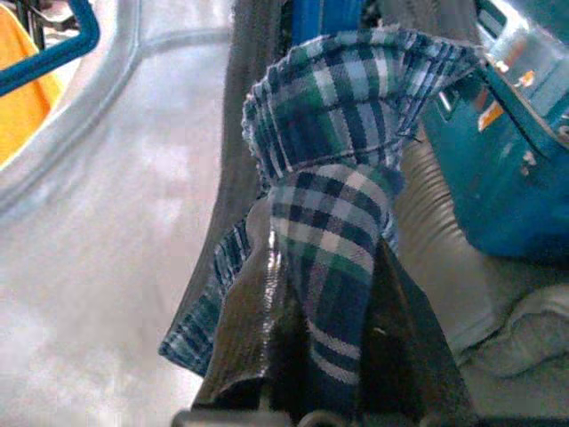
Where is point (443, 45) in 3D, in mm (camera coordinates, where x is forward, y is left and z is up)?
(77, -33, 35)

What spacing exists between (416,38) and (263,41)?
47mm

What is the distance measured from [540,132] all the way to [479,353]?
315 mm

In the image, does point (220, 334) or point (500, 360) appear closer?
point (220, 334)

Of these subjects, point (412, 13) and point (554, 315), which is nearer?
point (412, 13)

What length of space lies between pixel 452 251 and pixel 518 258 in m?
0.102

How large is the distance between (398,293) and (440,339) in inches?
0.42

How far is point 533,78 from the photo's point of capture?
0.416 meters

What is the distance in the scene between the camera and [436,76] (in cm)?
8.0

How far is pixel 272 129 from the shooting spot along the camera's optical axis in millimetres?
74

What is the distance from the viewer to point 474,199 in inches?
20.34

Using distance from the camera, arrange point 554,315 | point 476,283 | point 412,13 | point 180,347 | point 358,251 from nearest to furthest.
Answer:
point 358,251 → point 412,13 → point 180,347 → point 554,315 → point 476,283

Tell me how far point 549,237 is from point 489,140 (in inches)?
5.69

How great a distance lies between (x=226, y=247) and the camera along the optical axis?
0.108 metres

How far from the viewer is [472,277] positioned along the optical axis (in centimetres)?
52.4

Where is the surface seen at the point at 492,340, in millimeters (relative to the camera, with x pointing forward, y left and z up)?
(489, -280, -176)

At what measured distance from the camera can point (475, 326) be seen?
0.506m

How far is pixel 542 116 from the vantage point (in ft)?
1.295

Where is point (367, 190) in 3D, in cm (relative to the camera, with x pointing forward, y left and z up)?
(6.4, -1.4, 0.3)

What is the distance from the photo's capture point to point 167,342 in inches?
4.75

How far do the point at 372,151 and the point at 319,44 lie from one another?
0.87 inches

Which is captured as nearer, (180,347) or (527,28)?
(180,347)

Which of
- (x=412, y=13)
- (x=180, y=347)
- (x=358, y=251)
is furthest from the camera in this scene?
(x=180, y=347)
